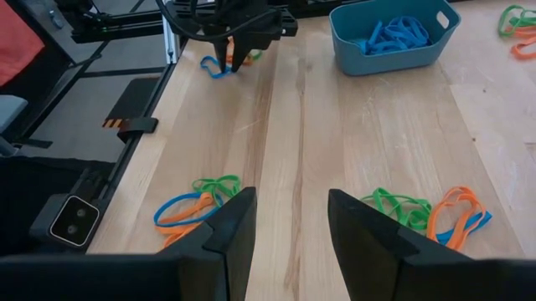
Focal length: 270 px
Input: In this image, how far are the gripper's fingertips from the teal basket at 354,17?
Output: 0.389 meters.
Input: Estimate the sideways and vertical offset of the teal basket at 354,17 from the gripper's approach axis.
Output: 0.118 meters right; 0.102 meters up.
